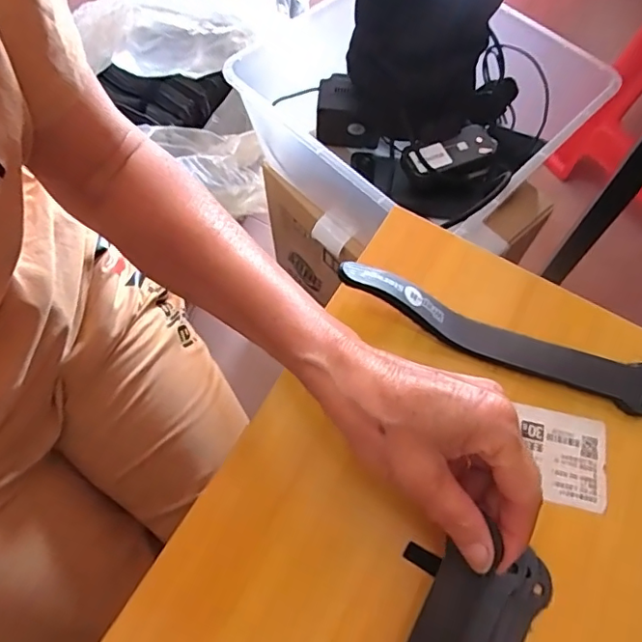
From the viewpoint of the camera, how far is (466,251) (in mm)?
363

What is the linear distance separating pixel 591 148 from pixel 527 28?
1.579 ft

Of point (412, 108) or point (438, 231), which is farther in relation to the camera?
point (412, 108)

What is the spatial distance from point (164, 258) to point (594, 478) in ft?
0.891

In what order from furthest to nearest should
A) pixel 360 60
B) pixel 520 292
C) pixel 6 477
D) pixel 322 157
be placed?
1. pixel 360 60
2. pixel 322 157
3. pixel 6 477
4. pixel 520 292

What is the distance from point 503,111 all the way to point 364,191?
277mm

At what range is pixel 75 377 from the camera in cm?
42.8

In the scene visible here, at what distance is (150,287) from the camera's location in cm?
46.5

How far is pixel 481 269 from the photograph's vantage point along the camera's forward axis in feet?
1.204

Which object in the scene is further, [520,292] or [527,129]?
[527,129]

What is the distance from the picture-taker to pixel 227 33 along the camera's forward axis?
69.0 centimetres

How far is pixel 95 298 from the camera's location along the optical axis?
0.425 meters

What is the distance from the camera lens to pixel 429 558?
28.8 centimetres

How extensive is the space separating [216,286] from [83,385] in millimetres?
191

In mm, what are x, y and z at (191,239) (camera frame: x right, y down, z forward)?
(-71, -47, 301)

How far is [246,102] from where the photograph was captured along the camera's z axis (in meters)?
0.521

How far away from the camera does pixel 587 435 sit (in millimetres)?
309

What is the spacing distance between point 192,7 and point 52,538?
2.011 feet

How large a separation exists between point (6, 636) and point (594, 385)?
43.9cm

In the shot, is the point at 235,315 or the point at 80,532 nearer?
the point at 235,315

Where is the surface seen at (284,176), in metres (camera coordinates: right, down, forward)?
(-0.042, -0.175, 0.628)

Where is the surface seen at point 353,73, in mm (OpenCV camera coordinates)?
(39, -285, 588)

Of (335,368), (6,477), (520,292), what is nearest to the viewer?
(335,368)
